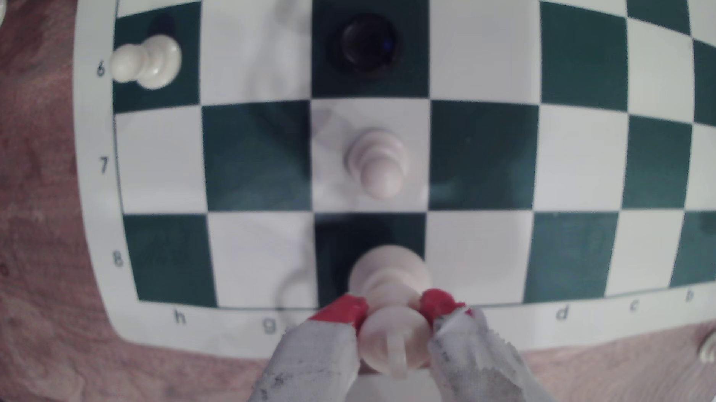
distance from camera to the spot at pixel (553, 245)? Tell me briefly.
155 millimeters or so.
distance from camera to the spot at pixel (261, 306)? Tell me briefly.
164 millimeters or so.
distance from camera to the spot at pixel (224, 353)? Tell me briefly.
171 millimeters or so.
